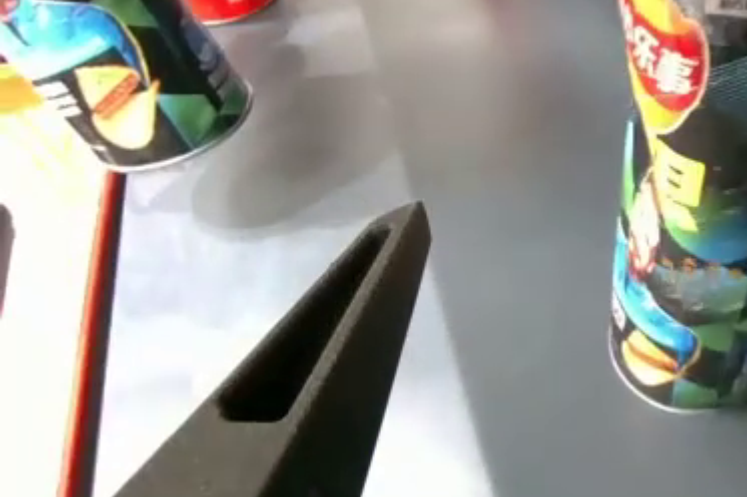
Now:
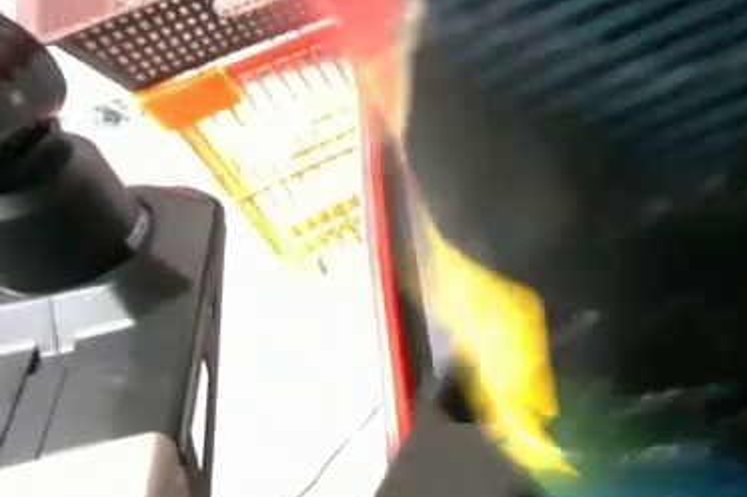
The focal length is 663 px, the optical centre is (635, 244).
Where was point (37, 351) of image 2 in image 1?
out of view
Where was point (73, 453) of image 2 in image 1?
out of view
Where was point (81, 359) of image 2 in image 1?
out of view
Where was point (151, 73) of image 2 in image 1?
out of view
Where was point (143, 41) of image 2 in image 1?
out of view
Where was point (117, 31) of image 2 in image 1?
out of view
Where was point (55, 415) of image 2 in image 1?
out of view
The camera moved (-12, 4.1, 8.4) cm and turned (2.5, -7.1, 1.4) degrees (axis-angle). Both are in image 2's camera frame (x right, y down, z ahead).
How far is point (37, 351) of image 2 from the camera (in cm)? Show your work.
Same point in image 1: out of view, so can't triangulate
Estimated depth ≈ 38.3 cm
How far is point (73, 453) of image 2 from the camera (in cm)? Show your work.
Same point in image 1: out of view, so can't triangulate
Estimated depth ≈ 33.1 cm
